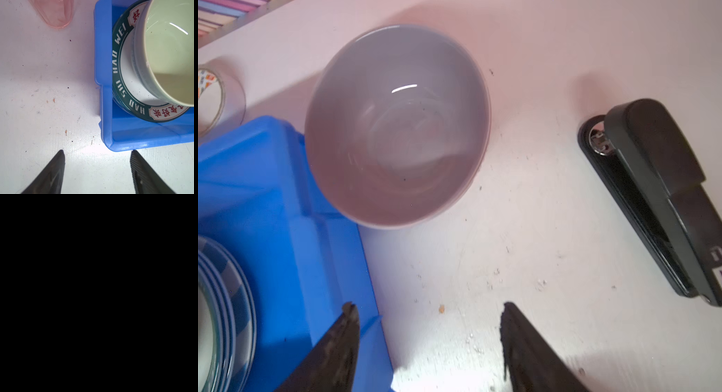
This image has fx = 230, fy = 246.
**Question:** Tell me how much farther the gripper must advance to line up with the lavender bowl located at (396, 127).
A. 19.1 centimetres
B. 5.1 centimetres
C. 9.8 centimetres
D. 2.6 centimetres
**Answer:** A.

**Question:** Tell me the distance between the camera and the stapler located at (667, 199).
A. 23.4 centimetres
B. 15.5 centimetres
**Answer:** B.

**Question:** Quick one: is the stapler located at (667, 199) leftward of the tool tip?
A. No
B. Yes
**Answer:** A.

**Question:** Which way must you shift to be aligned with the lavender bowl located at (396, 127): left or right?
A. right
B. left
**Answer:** B.

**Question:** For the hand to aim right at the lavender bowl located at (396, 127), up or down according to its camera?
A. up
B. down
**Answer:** A.

